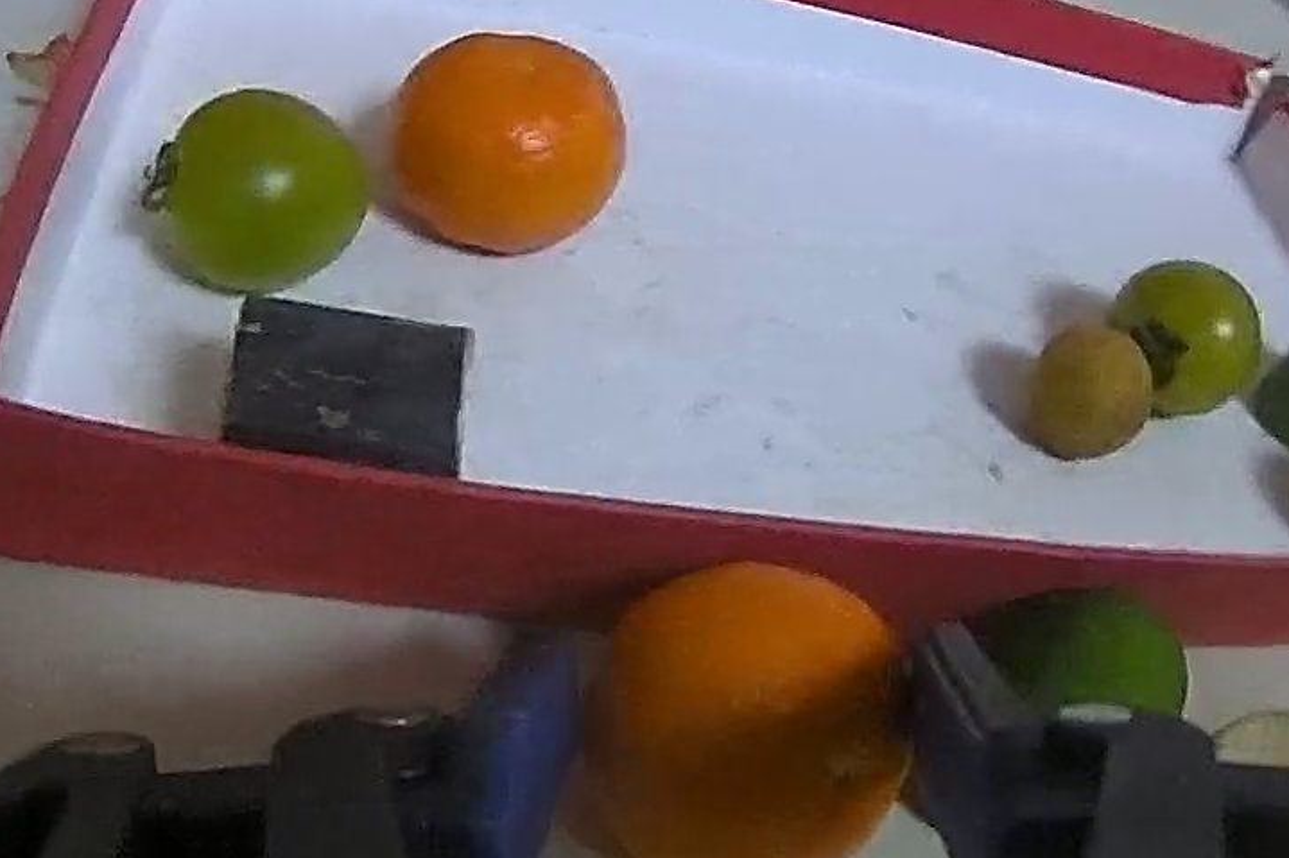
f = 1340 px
Hmm, which would you say is smaller in real life, the dark block at [361, 387] or the orange at [511, 129]?
Options: the orange | the dark block
Answer: the dark block
Along the camera's axes, how far is it from the orange at [511, 129] to the dark block at [361, 387] in each of left/right, up/down and forward/back?
Options: 0.9 cm left / 4.3 cm up / 6.1 cm back | 0.9 cm left / 4.3 cm down / 6.1 cm back
Answer: 0.9 cm left / 4.3 cm down / 6.1 cm back
